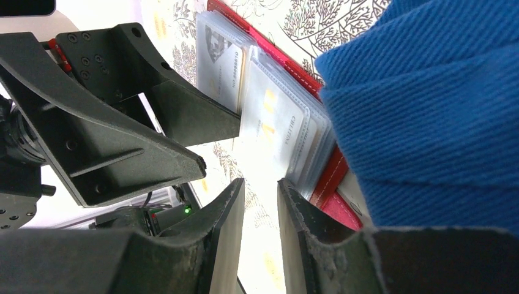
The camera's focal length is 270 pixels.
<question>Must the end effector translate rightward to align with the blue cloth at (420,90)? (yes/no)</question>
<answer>yes</answer>
